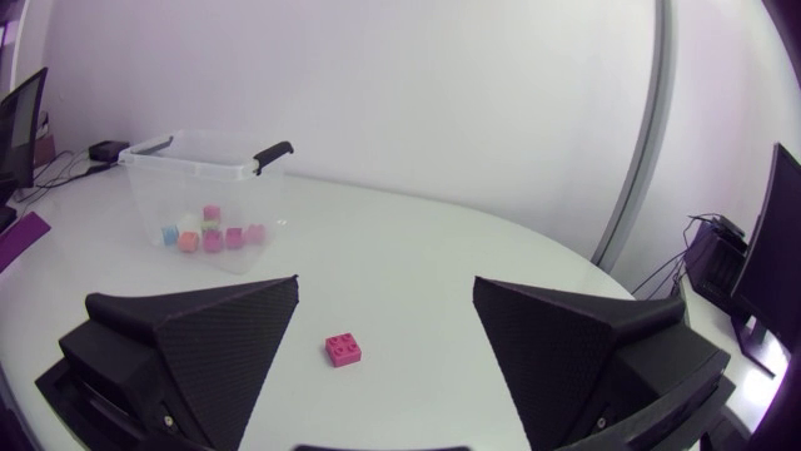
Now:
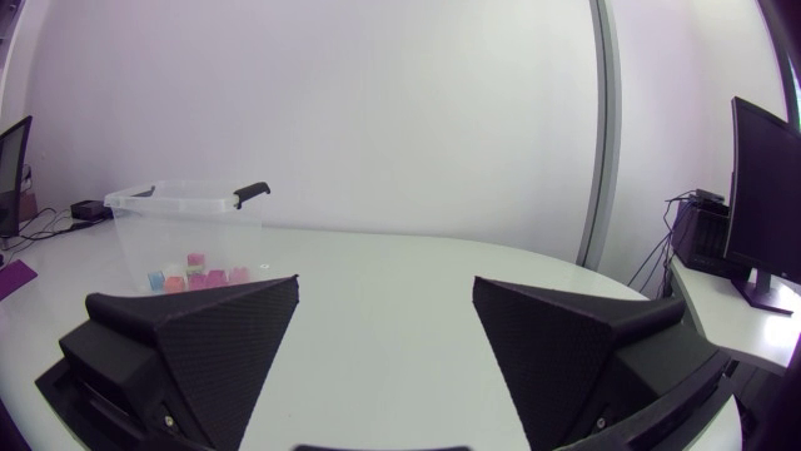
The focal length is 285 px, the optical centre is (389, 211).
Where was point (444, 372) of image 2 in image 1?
[442, 364]
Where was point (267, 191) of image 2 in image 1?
[290, 150]
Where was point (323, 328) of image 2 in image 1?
[332, 300]
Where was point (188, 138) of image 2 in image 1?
[214, 81]
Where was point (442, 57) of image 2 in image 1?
[491, 26]
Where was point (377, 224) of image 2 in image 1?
[400, 187]
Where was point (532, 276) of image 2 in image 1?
[545, 270]
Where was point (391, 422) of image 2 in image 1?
[383, 409]
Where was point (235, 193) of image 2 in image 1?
[255, 158]
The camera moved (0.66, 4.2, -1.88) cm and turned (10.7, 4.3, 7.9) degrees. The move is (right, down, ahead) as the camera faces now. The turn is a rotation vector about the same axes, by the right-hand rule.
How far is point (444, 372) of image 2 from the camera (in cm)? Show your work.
Match in image 1: (442, 364)
Lens distortion: too large to triangulate
Estimated depth ~ 29.6 cm
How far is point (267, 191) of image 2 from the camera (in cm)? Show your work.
Match in image 1: (290, 150)
Lens distortion: too large to triangulate
Estimated depth ~ 42.9 cm
